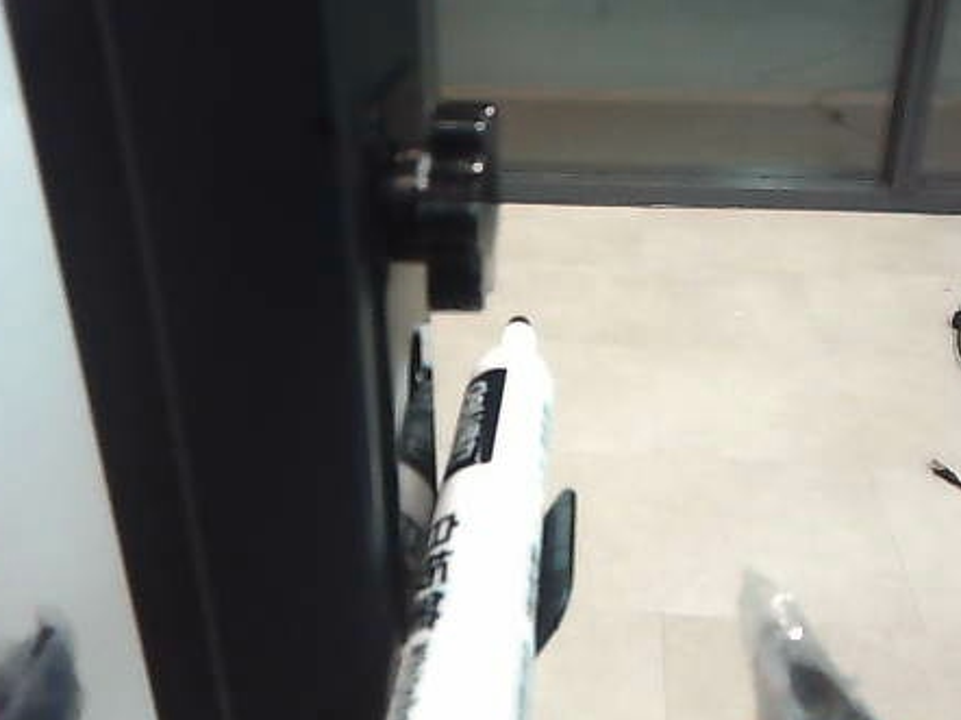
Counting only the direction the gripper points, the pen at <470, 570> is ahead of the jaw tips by 2 cm.
